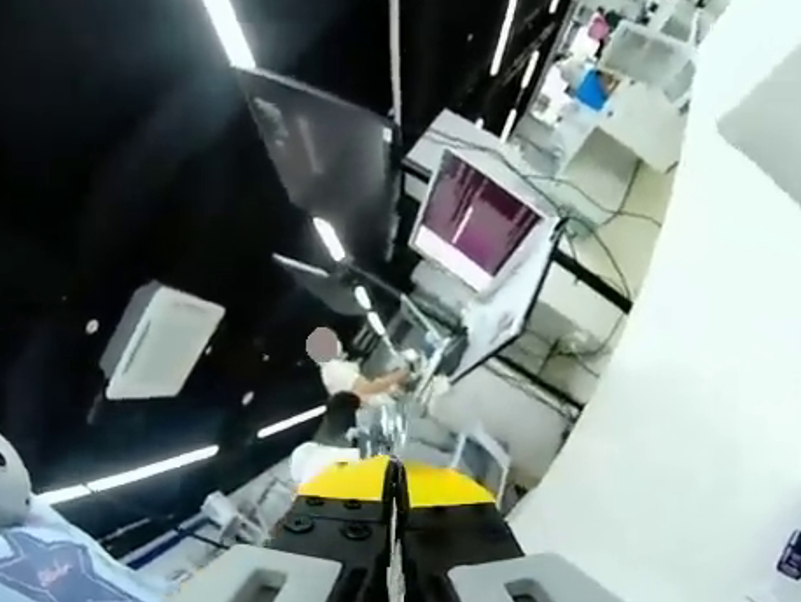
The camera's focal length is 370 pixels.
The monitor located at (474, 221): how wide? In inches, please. In reality, the monitor located at (474, 221) is 8.5 inches wide.
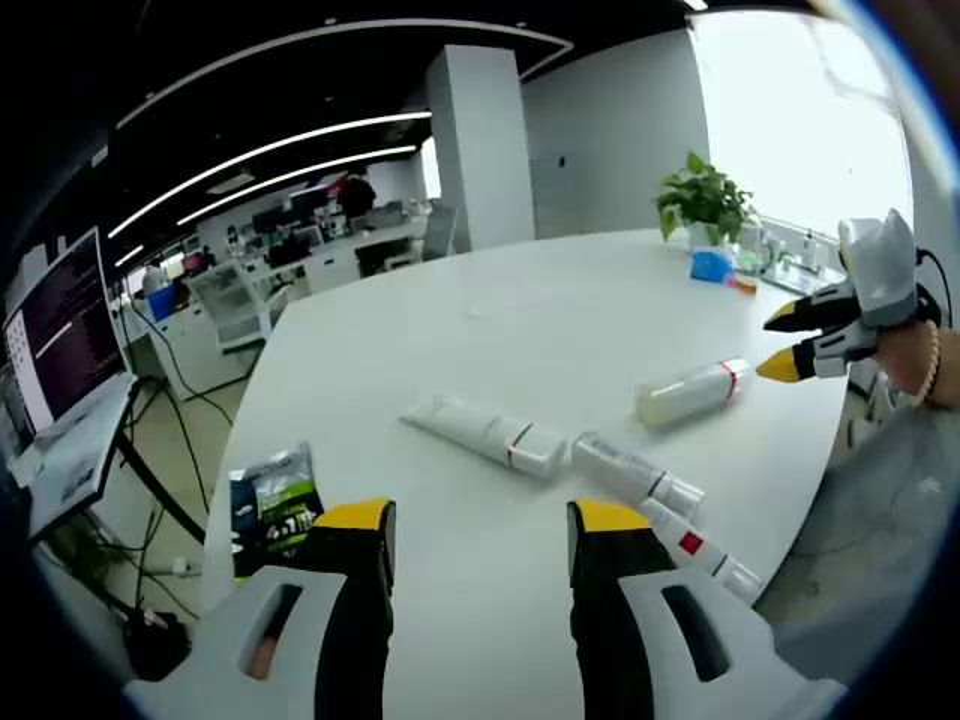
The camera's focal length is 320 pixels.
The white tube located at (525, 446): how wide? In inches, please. In reality, the white tube located at (525, 446) is 1.5 inches wide.
